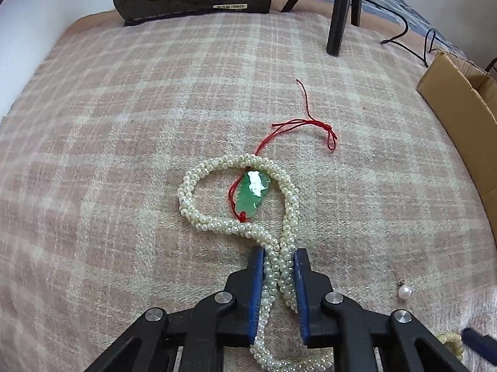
Query: how far away is the green jade pendant from the camera in this shot
Use inches.
Result: 5.2 in
Query: Teleop here, how wide is the green jade pendant so I can set the jaws (inches)?
Result: 0.6 in
